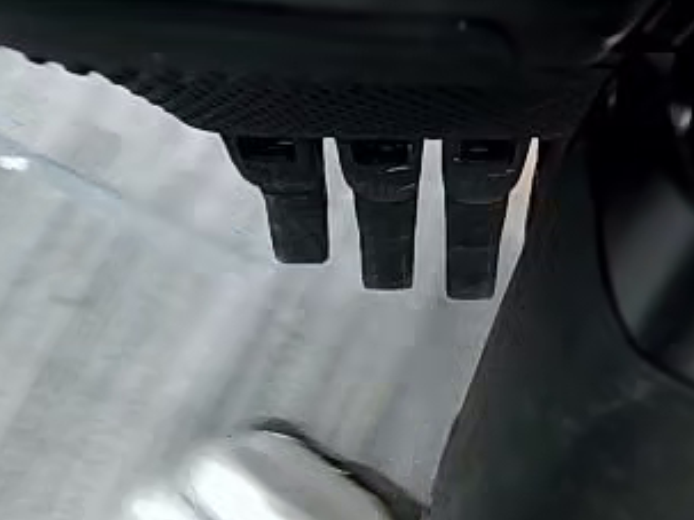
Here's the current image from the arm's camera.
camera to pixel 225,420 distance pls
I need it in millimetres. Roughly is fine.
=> It's 594 millimetres away.
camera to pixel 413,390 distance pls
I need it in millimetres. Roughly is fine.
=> It's 606 millimetres away.
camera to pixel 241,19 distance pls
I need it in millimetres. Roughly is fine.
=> It's 57 millimetres away.
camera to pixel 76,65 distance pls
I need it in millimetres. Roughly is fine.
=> It's 71 millimetres away.
